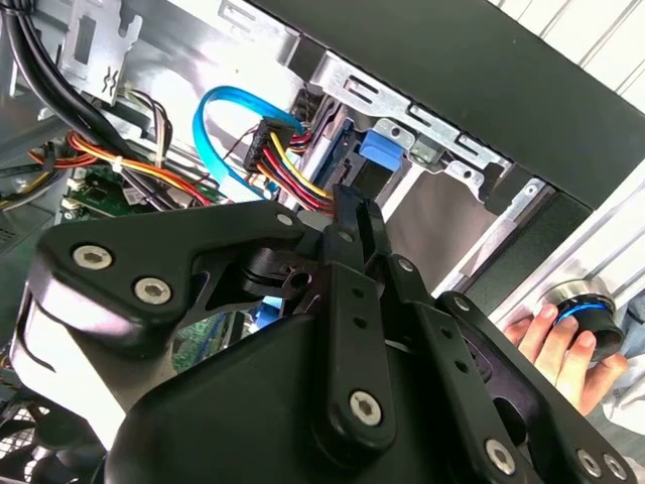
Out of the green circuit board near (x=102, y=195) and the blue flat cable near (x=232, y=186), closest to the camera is the blue flat cable.
